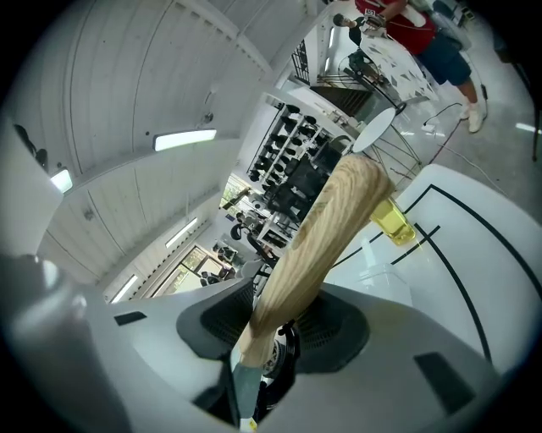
[request] Out of the surface at (241, 155) and the surface at (201, 158), which one is the farther away? Answer in a sentence.
[reply] The surface at (241, 155) is farther.
[request] How far apart are the surface at (241, 155) and the surface at (179, 113) in real space, point to point? Tell me briefly.
[reply] Straight line: 6.23 m.
[request] camera to the surface at (305, 159) longer than camera to the surface at (201, 211)?
[reply] no
[request] Estimate how far from the lens the surface at (301, 123) is. Answer in a sentence.
[reply] It's roughly 2.25 m from the lens.
[request] Need depth of the surface at (272, 196) from the camera. Tell me briefly.
[reply] Close to 2.05 m.
[request] From the viewpoint of this shot, is the surface at (179, 113) under 3 m away?
[reply] yes
[request] How distant is the surface at (305, 159) from the surface at (272, 196)? Answer in a sentence.
[reply] That's roughly 0.83 m.
